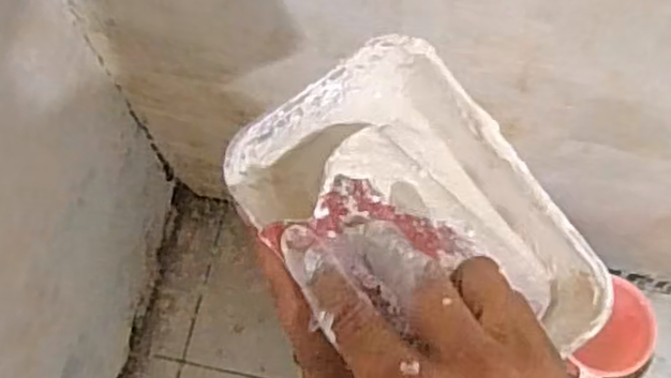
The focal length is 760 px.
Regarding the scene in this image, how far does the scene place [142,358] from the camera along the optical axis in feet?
4.038

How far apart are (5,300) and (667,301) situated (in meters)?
1.016

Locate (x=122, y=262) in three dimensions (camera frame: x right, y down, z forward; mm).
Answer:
(-316, 110, 1133)

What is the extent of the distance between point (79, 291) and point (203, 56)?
14.19 inches

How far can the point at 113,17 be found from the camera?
0.855m

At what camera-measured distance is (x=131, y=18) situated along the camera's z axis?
851mm

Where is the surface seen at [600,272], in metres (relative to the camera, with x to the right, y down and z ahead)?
(0.119, 0.038, 0.340)

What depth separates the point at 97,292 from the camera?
1061 millimetres

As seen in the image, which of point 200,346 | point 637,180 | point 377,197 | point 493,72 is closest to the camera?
point 377,197

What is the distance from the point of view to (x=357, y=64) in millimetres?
364

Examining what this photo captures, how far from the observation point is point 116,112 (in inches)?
40.21

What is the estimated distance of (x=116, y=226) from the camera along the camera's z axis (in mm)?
1093

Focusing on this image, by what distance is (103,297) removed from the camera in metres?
1.084

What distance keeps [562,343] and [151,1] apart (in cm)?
62.3

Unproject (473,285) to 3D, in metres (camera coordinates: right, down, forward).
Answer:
(0.054, 0.037, 0.295)

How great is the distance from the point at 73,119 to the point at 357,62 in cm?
63.0

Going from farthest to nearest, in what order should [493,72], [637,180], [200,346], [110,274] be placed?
[200,346] > [110,274] > [637,180] > [493,72]

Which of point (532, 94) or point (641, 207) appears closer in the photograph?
point (532, 94)

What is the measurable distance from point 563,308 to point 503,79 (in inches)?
18.50

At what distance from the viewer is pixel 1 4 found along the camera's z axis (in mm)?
723

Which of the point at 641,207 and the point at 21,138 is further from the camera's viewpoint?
the point at 641,207

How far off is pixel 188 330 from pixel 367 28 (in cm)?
69.4
